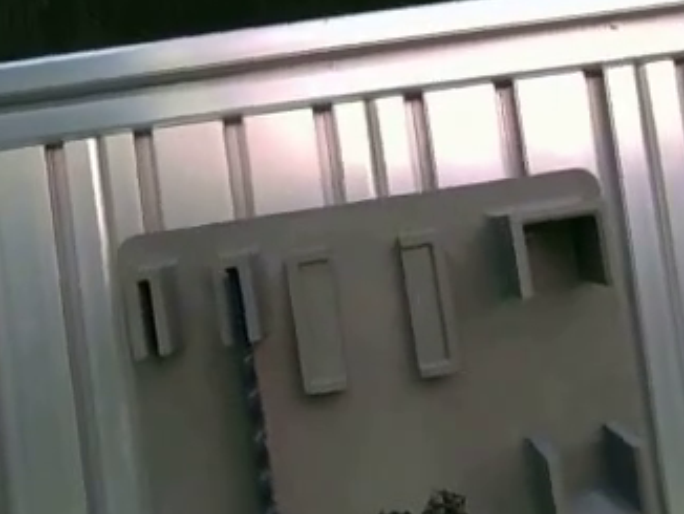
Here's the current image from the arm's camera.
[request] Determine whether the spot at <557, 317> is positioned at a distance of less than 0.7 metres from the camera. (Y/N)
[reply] Y
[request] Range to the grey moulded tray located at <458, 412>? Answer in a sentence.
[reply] That's 0.356 metres.
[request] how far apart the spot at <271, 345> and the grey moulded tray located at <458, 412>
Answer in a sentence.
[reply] It comes to 0.084 metres.
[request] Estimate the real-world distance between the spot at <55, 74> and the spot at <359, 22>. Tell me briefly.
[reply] 0.134 metres
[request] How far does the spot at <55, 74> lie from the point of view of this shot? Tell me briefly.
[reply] Close to 0.357 metres.
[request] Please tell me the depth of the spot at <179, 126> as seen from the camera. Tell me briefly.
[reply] About 0.360 metres from the camera.
